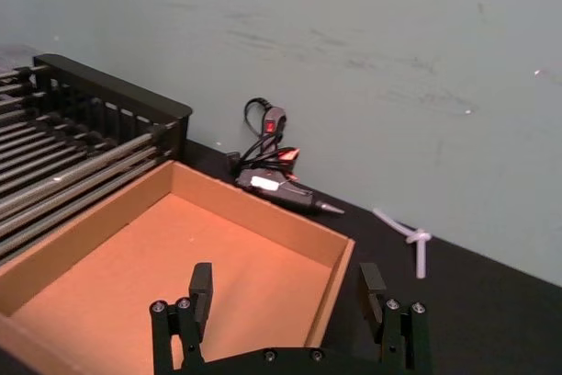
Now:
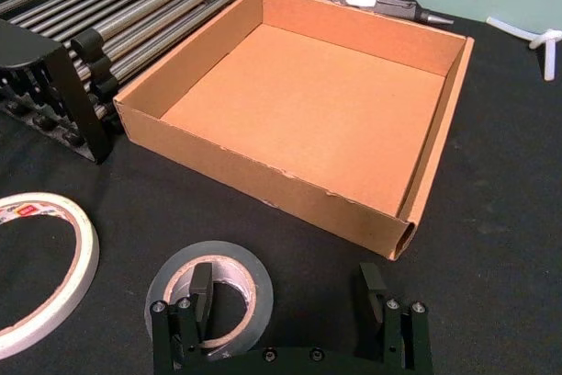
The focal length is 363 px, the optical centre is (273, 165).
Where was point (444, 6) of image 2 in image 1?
[338, 193]
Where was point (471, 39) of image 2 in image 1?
[352, 241]
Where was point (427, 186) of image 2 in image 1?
out of view
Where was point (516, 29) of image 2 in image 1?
[396, 223]
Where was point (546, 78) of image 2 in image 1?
[418, 276]
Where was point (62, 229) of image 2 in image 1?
out of view
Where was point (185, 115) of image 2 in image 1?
[58, 299]
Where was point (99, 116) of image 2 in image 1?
out of view
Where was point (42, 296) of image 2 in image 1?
out of view
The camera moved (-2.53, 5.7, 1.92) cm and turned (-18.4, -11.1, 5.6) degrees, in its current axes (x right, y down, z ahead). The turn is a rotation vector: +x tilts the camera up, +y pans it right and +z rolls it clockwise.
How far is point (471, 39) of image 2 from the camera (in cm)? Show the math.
In image 1: (352, 241)
Lens distortion: small
Without the rotation = (352, 241) rotated by (18.4, 11.1, -5.6) degrees = (431, 112)
Shift in y = 112 − 39 = 73 px
Pixels from centre = 112 − 165 = -53 px
Depth = (focal length × move down − pixels from centre × move ahead) ÷ shift = (363 × 5.7 − (-53) × 1.92) ÷ 73 = (2069.1 − (-101.76)) ÷ 73 = 2170.86 ÷ 73 = 29.7 cm
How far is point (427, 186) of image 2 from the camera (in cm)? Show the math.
In image 1: out of view, so can't triangulate
Depth by eye ≈ 19.0 cm
